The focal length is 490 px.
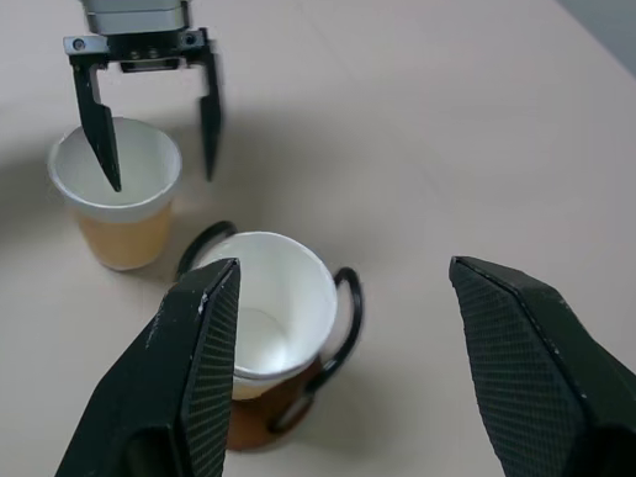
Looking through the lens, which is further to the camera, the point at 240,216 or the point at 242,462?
the point at 240,216

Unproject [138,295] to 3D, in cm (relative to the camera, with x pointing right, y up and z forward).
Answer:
(-12.4, -3.9, 33.3)

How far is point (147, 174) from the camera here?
1.017 ft

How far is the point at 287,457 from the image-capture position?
1.000 ft

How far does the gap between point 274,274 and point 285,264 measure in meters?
0.012

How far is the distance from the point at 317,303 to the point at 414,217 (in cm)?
18.2

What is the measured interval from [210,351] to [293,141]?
1.227ft

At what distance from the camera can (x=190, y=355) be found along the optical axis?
6.7 centimetres

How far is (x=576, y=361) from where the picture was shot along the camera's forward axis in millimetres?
68

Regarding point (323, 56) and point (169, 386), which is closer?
point (169, 386)

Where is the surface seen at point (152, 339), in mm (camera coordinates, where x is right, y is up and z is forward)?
(-24, -15, 70)

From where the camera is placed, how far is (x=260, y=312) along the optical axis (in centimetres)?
31.0

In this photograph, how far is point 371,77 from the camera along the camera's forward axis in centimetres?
50.1

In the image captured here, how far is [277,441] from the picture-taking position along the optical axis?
0.307m

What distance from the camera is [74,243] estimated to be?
1.116 ft

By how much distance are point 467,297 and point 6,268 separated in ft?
1.086

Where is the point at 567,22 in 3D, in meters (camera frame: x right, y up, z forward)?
(0.340, 0.294, 0.664)

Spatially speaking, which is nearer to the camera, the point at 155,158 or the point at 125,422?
the point at 125,422

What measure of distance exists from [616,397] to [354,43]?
1.678 ft

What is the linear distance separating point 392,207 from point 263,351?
0.600 ft

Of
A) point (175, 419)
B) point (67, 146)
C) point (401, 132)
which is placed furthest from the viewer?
point (401, 132)

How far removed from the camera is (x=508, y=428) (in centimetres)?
8.0

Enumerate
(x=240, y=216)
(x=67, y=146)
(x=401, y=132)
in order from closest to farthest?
(x=67, y=146), (x=240, y=216), (x=401, y=132)
